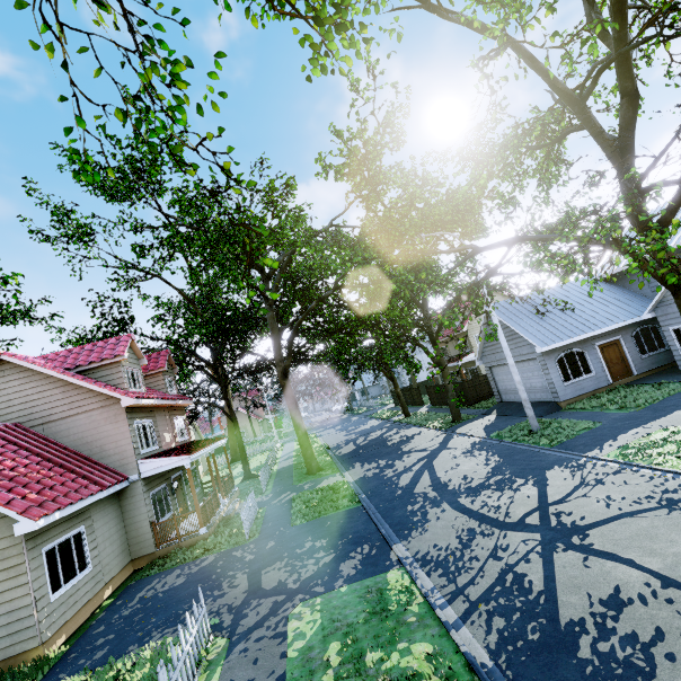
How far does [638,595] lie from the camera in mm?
5604

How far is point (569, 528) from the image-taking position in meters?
7.98

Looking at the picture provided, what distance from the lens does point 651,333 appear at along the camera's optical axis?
65.2 ft

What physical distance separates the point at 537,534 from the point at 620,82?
1040 centimetres

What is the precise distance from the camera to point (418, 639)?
6.15 metres

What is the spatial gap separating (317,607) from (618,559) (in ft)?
19.6

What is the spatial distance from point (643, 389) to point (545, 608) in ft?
49.6

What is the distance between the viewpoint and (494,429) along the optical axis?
62.6ft

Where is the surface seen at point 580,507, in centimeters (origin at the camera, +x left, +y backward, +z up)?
(-580, -870, -405)

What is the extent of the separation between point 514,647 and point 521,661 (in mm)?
256

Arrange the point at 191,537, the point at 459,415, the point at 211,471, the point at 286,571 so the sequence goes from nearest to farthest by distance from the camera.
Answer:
the point at 286,571
the point at 191,537
the point at 211,471
the point at 459,415

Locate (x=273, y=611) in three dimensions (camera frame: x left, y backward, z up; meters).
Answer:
(1.50, -8.21, -6.10)

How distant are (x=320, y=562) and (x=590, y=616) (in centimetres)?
650

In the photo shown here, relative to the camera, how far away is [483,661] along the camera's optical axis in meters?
5.38

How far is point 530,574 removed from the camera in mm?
6902

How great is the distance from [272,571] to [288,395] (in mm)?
12373

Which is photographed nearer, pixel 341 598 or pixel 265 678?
pixel 265 678

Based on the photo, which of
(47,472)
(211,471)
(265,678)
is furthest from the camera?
(211,471)

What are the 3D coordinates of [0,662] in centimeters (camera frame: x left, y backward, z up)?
(826, -899, -783)

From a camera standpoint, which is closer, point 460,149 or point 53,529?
point 460,149

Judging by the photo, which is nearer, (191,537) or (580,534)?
(580,534)

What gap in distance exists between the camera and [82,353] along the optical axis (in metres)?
15.9

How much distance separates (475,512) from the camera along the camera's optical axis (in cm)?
1023
